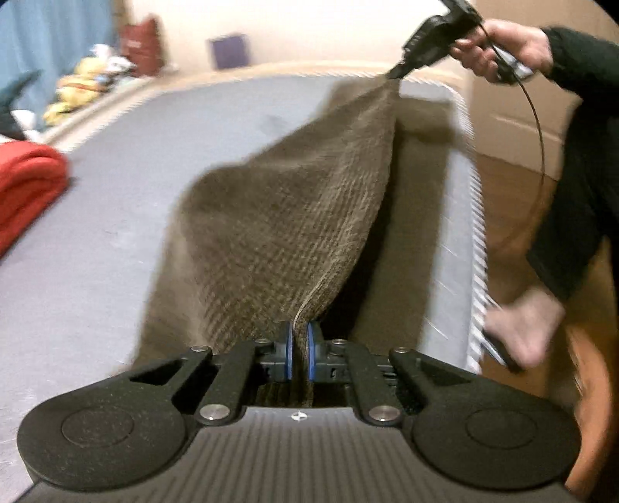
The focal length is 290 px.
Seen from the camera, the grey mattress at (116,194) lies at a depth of 50 cm.
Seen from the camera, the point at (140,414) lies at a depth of 5 cm.
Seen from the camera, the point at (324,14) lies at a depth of 105 cm.
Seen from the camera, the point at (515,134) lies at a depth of 101 cm.
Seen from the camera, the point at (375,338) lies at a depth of 24 cm.
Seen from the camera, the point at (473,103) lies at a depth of 105 cm.
